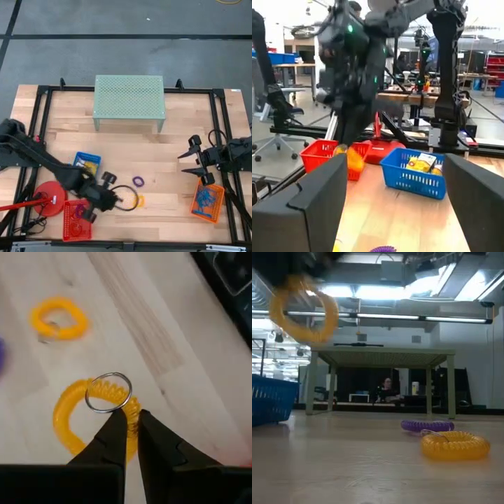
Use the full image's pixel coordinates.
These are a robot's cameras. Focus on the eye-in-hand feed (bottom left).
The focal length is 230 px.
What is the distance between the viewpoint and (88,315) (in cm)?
21.2

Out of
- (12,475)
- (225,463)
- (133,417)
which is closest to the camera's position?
(12,475)

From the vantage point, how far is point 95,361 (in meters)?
0.206

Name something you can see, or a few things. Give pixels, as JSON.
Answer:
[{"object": "metal ring", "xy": [109, 392]}]

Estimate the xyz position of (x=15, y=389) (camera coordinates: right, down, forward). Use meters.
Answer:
(-0.102, 0.010, 0.201)

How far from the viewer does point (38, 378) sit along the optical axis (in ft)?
0.665

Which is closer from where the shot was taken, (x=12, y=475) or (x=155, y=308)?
(x=12, y=475)

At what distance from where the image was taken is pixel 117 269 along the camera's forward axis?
21.9 cm

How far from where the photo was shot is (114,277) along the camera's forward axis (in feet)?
0.713

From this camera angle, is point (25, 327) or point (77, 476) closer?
point (77, 476)

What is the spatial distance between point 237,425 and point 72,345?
16.2 cm

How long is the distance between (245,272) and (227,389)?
0.107 meters

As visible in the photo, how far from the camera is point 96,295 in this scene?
21.4 cm

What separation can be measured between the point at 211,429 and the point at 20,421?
169 mm

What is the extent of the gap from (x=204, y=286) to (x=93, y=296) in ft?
0.343

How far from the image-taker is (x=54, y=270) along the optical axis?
0.709ft

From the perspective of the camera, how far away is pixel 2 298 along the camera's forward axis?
211 mm

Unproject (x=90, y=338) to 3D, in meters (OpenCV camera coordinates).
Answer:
(-0.033, -0.037, 0.209)
